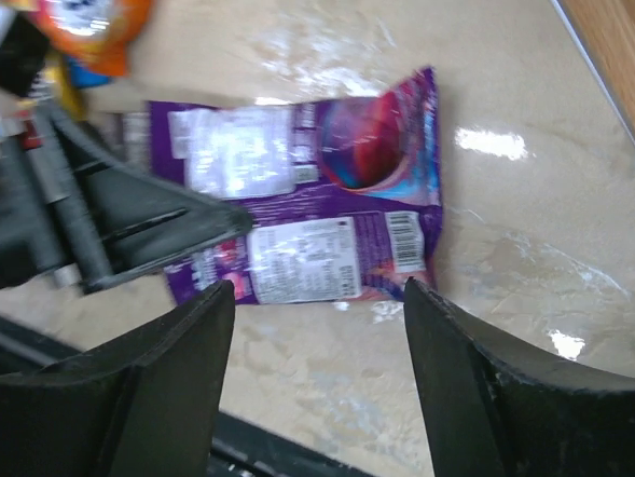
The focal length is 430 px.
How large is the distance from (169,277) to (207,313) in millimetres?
153

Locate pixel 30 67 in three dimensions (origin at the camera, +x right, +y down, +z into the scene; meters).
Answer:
(-0.163, -0.097, 0.240)

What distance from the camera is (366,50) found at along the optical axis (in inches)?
10.19

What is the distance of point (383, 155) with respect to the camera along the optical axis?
22.7 cm

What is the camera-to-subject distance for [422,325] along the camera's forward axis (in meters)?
0.123

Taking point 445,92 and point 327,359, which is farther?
point 327,359

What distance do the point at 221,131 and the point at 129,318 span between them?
0.188m

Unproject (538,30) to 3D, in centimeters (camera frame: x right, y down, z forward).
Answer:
(11.9, -11.2, 22.4)

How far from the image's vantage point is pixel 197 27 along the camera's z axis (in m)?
0.301

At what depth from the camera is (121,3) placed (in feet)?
0.949

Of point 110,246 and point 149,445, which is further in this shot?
point 110,246

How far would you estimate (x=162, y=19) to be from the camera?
311 millimetres

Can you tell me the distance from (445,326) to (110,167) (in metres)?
0.196

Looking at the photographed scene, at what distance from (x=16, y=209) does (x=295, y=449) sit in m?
0.230

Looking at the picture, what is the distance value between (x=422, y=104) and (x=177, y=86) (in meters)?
0.184

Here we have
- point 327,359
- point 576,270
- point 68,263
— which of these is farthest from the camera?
point 327,359

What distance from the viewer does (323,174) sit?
235mm

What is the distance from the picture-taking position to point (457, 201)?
0.247 m

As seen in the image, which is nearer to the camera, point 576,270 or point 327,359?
point 576,270

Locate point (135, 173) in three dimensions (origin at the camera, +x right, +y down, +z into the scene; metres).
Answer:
(-0.096, -0.034, 0.224)

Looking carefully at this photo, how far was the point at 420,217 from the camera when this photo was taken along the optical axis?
226 millimetres

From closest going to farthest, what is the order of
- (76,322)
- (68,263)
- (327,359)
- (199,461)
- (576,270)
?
1. (199,461)
2. (68,263)
3. (576,270)
4. (327,359)
5. (76,322)

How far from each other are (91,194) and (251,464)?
0.733 feet
